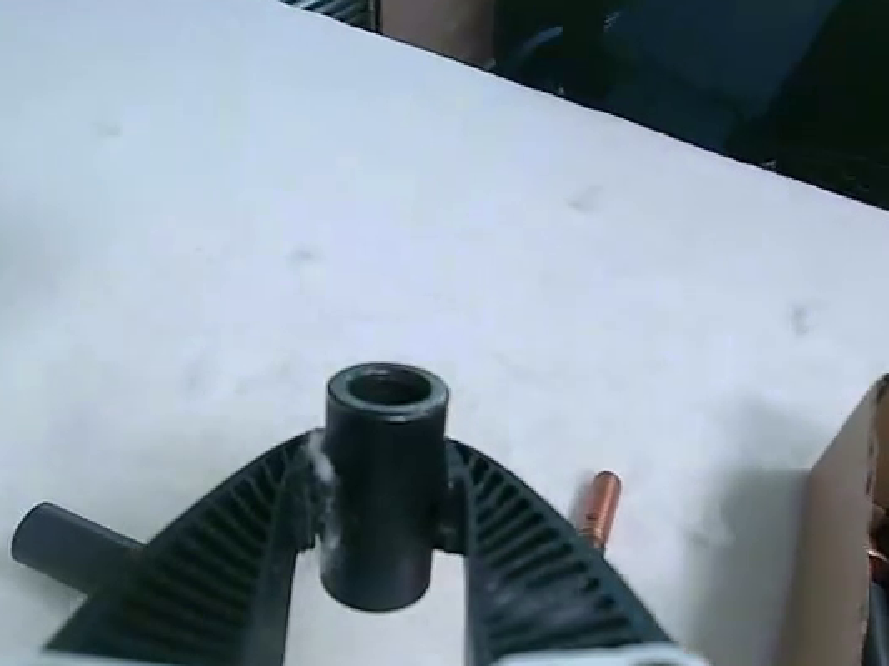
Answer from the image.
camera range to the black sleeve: 4 in
